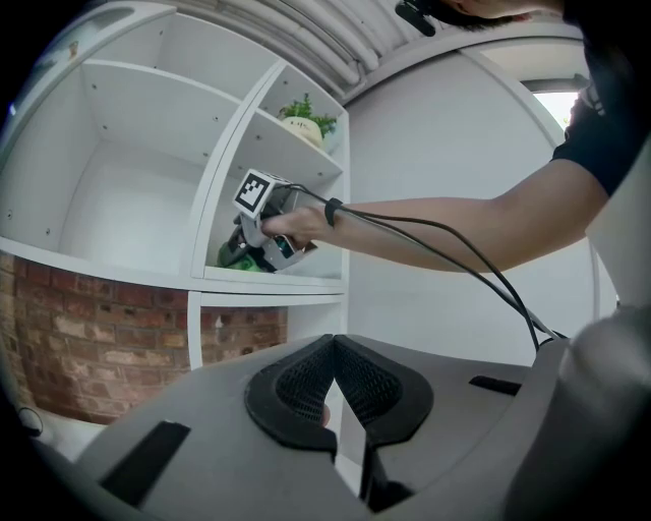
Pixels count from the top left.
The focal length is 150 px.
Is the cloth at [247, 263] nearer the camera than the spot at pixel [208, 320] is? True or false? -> true
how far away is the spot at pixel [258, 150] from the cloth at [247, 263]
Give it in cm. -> roughly 26.6 cm
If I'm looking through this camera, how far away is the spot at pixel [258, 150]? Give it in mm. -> About 298 mm.
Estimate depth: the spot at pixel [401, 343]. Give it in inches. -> Estimated at 20.5 in.
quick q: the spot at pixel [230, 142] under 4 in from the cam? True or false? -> false
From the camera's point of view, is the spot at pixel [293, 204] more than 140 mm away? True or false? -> true
